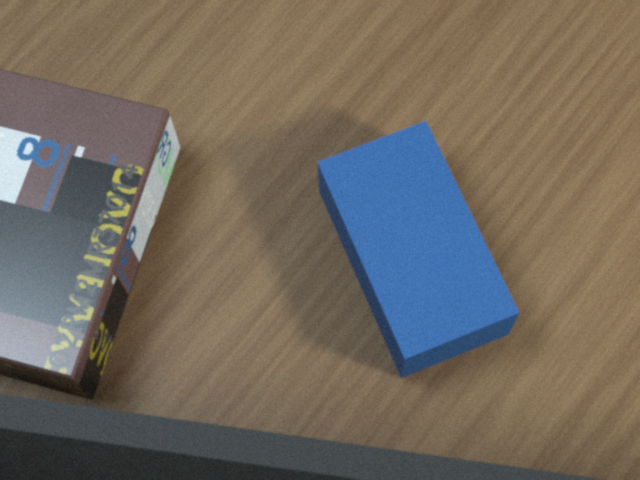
What depth would a depth sensor at the camera report for the spot at (10, 74), in m? -> 0.365m
how far away is the block at pixel (415, 249) from the spot at (497, 318)
Use m. -> 0.032m
how far away is the block at pixel (415, 249) from the camera in this shot
Use m. -> 0.348m
